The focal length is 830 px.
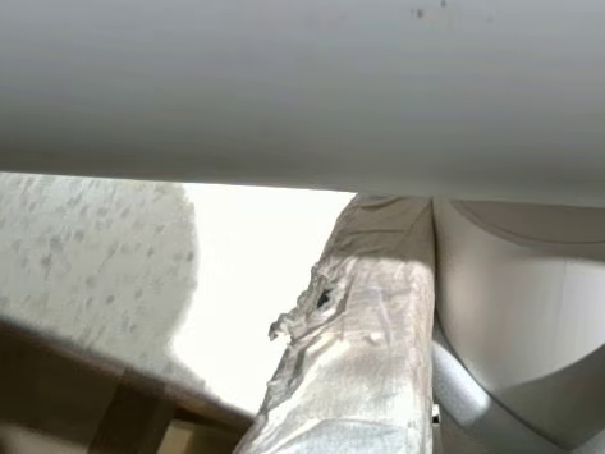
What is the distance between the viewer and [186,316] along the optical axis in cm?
32.1

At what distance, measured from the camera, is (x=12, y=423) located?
2.583 ft

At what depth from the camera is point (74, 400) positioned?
31.94 inches

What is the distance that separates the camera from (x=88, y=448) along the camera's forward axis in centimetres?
81.2

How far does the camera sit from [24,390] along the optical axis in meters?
0.795

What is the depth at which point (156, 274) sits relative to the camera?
31.8cm

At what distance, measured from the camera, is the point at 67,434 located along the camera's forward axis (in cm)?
80.5
